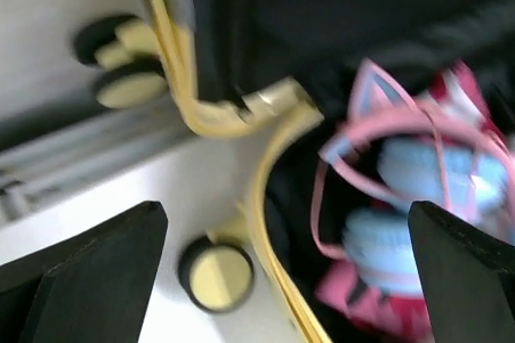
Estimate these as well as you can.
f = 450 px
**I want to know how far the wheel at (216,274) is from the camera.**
About 33.7 centimeters.

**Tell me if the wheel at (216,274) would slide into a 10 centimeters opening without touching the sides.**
yes

